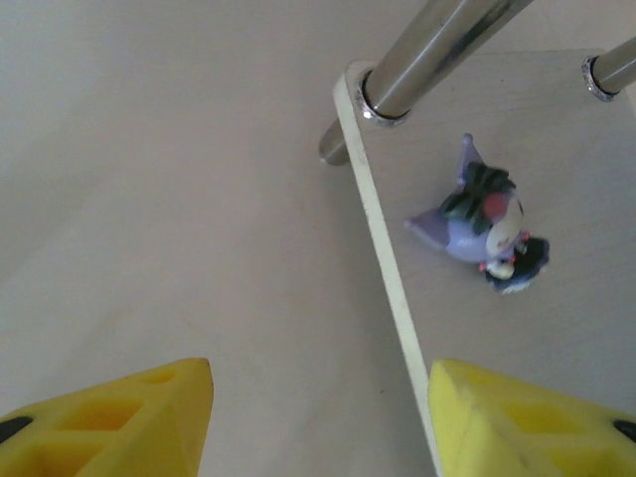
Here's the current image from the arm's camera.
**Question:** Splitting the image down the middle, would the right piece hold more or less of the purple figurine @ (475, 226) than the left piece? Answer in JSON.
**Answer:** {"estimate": "more"}

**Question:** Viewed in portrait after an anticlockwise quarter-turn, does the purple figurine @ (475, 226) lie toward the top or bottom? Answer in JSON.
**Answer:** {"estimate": "top"}

